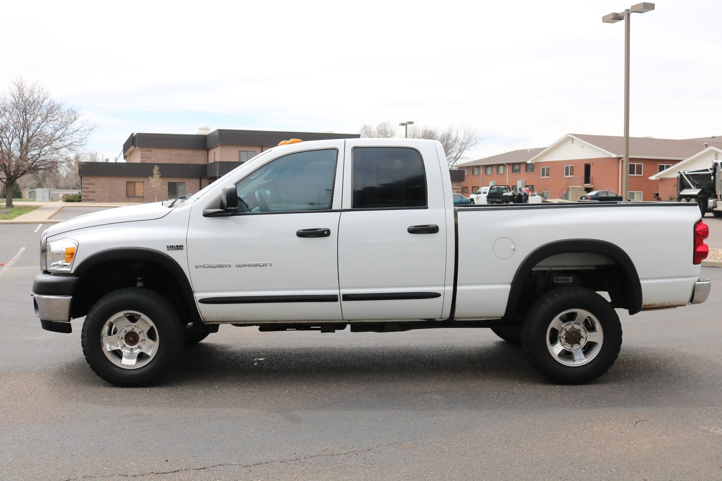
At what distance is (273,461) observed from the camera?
4.02m

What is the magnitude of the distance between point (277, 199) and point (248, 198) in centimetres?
24

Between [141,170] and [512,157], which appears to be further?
[512,157]

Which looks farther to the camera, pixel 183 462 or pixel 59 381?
pixel 59 381

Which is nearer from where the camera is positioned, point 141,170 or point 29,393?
point 29,393

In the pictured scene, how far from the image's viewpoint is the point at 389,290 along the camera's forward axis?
547 centimetres

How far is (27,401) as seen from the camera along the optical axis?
16.9 feet

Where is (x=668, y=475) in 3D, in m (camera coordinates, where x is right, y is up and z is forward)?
(1.73, -1.33, 3.80)

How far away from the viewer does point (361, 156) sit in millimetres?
5676

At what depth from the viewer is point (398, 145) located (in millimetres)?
5727

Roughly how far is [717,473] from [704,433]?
2.29 feet

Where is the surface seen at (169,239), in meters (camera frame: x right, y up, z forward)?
(-1.54, 0.01, 5.43)

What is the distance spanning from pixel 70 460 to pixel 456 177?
69.4 metres

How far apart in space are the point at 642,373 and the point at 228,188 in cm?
394

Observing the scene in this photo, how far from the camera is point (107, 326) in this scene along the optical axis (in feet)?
18.1

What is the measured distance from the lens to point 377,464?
3.96 metres

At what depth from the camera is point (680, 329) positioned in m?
7.82

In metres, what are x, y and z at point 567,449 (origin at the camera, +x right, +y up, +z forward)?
(1.28, -1.29, 4.20)

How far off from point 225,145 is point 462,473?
6073 centimetres

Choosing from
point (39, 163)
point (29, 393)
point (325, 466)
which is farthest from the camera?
point (39, 163)

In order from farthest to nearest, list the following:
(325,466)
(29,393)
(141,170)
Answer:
(141,170) → (29,393) → (325,466)

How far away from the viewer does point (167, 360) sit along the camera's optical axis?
5.49m

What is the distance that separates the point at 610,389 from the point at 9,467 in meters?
4.37
